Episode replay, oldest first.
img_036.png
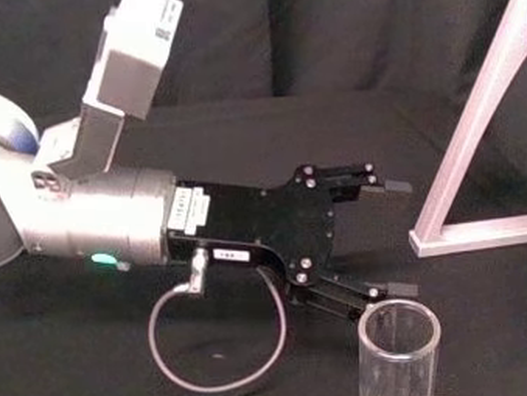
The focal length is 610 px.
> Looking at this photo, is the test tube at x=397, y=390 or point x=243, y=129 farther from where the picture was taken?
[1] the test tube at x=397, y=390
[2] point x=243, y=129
[2] point x=243, y=129
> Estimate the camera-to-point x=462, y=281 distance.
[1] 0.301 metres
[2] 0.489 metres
[2] 0.489 metres
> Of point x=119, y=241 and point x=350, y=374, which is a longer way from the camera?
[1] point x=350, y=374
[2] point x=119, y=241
[1] point x=350, y=374
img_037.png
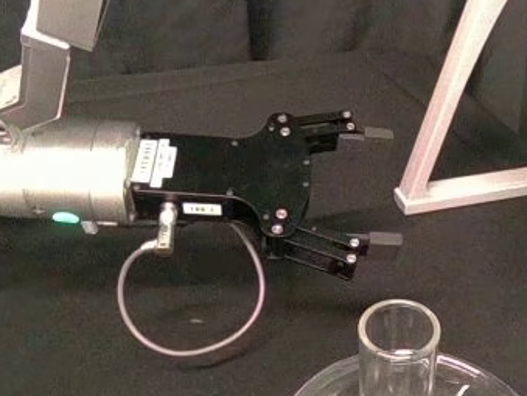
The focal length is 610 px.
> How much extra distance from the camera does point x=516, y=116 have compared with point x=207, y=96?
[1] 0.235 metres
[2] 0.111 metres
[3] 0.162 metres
[3] 0.162 metres
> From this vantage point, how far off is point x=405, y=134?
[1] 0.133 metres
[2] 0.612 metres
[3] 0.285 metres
[2] 0.612 metres
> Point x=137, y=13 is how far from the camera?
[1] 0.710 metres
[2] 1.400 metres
[1] 0.710 metres
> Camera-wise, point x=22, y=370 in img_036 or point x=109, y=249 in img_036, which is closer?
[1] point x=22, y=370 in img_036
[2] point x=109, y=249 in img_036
[2] point x=109, y=249 in img_036
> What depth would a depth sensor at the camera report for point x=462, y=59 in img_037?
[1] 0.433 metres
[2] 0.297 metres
[1] 0.433 metres
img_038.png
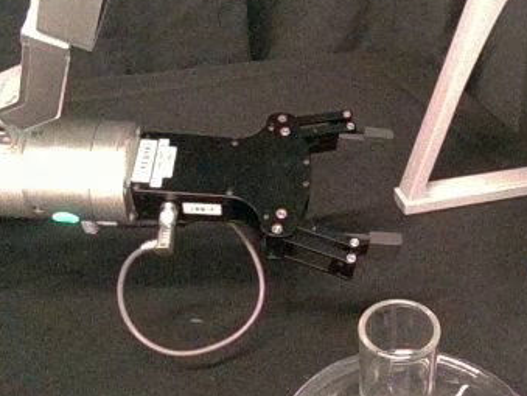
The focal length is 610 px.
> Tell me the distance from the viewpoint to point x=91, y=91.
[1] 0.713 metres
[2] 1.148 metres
[1] 0.713 metres
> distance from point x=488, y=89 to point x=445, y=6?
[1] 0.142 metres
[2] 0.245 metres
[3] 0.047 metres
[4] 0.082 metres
[1] 0.142 metres
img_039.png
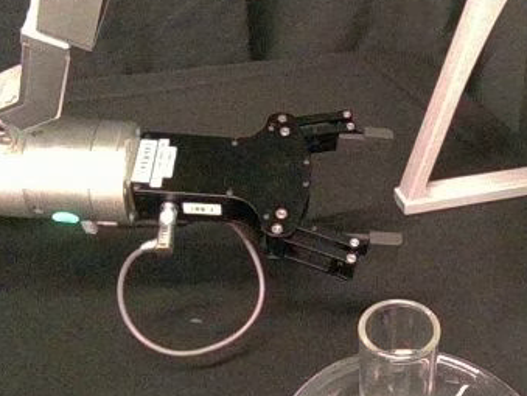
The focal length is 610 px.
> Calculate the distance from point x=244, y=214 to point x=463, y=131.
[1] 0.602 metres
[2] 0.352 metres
[2] 0.352 metres
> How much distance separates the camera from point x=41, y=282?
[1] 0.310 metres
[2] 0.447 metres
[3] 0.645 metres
[2] 0.447 metres
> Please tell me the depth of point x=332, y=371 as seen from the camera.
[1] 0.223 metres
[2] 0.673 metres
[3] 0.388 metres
[1] 0.223 metres
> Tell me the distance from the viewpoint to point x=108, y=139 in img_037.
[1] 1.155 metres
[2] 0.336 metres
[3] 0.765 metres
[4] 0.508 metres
[2] 0.336 metres
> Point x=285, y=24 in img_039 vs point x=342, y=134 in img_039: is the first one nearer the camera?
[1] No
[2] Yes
[1] No
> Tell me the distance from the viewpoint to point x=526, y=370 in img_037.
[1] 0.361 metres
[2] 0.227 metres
[1] 0.361 metres
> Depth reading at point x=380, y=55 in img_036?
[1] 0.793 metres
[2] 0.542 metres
[1] 0.793 metres
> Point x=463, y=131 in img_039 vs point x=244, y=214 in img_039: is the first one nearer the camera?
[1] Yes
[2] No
[2] No
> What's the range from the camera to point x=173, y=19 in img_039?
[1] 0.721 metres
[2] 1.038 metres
[1] 0.721 metres
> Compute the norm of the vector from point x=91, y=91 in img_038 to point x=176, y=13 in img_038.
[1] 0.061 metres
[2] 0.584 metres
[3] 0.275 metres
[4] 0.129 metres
[4] 0.129 metres
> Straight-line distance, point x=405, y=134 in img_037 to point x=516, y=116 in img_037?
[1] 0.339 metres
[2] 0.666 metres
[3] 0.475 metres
[1] 0.339 metres
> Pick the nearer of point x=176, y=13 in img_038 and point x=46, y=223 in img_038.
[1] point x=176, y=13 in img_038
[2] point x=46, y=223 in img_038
[2] point x=46, y=223 in img_038
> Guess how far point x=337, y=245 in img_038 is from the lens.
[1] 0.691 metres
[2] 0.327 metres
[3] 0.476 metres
[2] 0.327 metres
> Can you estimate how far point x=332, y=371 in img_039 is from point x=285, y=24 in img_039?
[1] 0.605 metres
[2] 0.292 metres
[1] 0.605 metres
